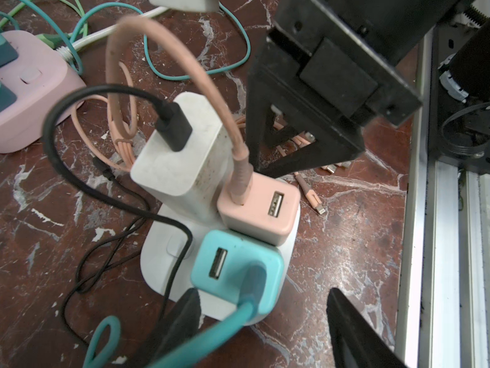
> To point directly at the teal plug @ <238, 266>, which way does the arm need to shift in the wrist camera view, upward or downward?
Up
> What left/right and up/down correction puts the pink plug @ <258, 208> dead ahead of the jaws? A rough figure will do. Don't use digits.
Left zero centimetres / up three centimetres
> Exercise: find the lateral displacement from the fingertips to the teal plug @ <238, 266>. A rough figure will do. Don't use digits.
Left one centimetre
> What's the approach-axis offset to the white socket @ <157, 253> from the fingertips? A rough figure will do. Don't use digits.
Four centimetres
